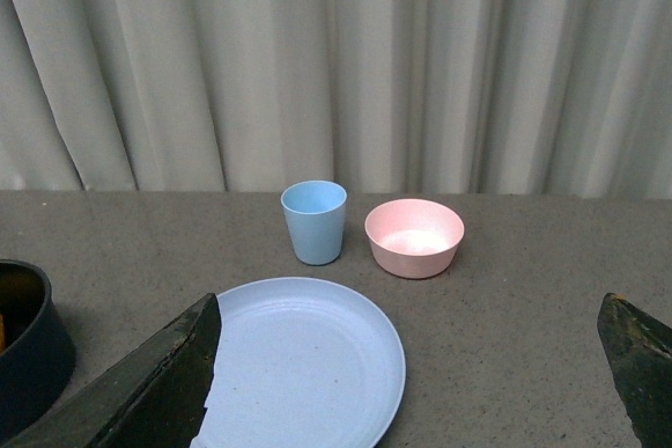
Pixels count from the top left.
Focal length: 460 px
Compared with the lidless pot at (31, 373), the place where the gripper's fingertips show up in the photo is higher.
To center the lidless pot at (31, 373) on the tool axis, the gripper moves 28 cm to the left and 24 cm down.
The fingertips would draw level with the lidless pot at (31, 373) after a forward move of 17 cm.
